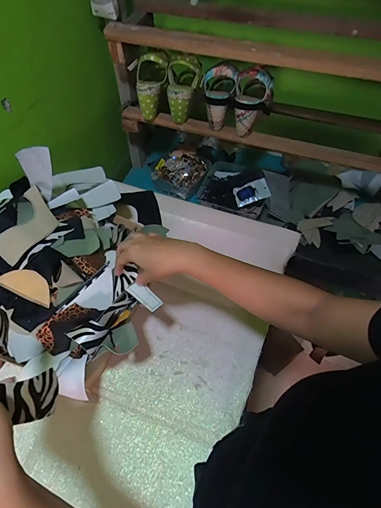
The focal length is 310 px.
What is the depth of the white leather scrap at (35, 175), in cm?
55.8
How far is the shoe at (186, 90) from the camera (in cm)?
75.1
